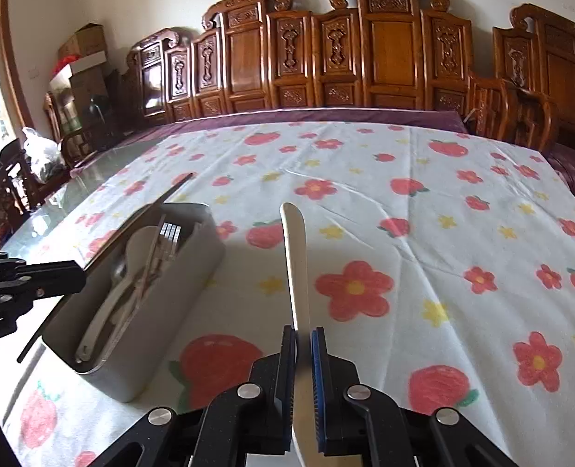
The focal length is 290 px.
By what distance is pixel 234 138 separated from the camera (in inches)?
24.91

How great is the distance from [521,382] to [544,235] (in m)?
0.214

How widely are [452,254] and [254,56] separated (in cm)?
136.0

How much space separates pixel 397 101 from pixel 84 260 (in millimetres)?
1204

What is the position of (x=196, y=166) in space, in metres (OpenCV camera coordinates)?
(-0.177, -0.133, 0.531)

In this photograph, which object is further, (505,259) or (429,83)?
(429,83)

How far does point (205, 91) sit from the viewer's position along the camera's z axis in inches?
54.93

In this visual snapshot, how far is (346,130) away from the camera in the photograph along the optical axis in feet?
1.855

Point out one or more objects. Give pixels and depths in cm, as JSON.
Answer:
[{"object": "white spoon", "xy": [295, 268], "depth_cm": 13.0}, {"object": "box", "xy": [193, 250], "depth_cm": 25.1}]

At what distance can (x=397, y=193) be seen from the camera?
349 mm

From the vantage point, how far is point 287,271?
27.0cm

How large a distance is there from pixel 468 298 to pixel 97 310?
0.374 metres

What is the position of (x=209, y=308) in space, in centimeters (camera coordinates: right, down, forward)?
(-7.2, 6.7, 24.9)

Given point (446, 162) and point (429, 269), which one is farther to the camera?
point (446, 162)

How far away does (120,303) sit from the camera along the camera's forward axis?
0.812ft

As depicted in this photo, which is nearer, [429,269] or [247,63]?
[429,269]

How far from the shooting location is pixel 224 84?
133.6 centimetres

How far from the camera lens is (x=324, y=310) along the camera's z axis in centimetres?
22.8
